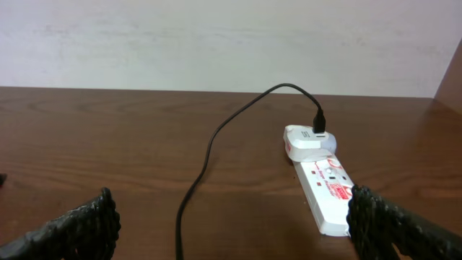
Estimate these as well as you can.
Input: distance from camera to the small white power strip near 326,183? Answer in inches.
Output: Close to 11.9 in.
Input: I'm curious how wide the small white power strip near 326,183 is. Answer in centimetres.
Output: Roughly 6.5 cm.
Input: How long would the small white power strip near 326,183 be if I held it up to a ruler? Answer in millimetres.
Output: About 156 mm.
